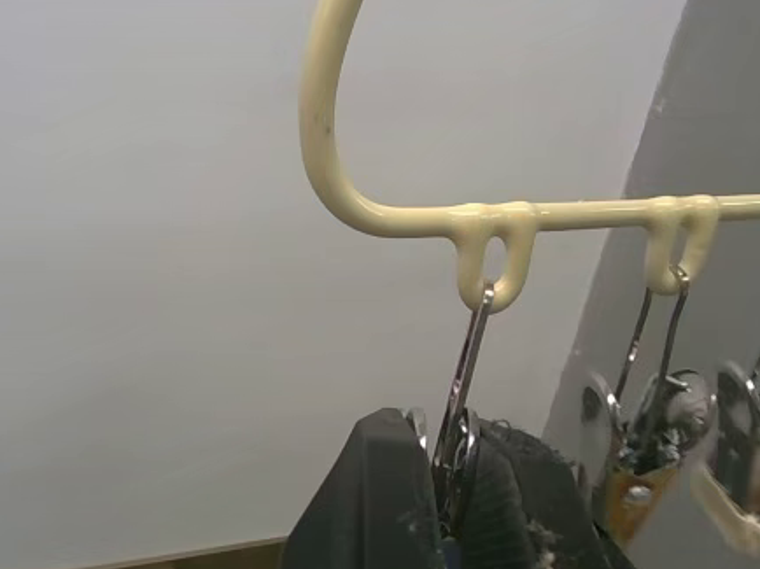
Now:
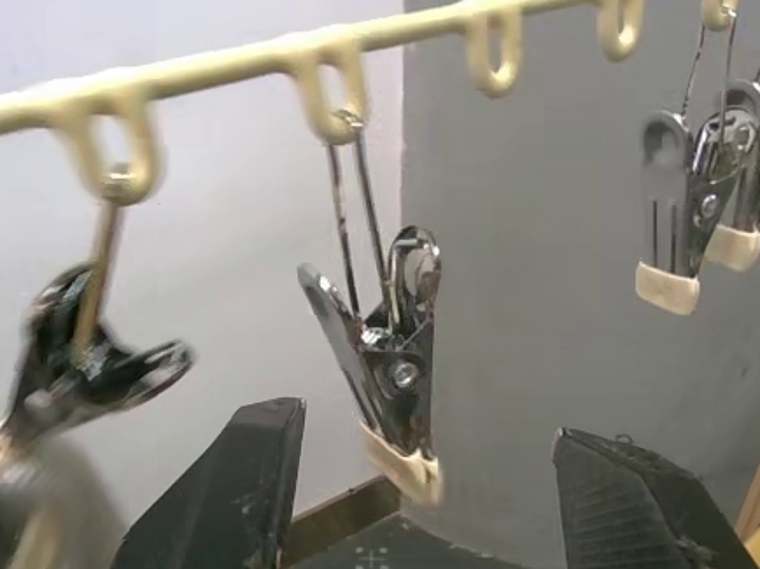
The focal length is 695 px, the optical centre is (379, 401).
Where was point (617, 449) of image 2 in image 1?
on the gripper
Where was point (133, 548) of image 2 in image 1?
on the gripper
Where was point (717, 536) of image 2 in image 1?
on the gripper
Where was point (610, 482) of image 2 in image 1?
on the gripper
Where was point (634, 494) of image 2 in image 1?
on the gripper
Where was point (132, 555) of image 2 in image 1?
on the gripper
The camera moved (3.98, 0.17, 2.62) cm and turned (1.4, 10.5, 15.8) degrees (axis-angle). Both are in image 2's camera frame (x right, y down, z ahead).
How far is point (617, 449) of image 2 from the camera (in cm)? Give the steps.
Same point in image 1: it moves with the camera, so can't triangulate
Depth ≈ 9.0 cm
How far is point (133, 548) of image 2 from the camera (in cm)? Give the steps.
Same point in image 1: it moves with the camera, so can't triangulate
Depth ≈ 6.8 cm
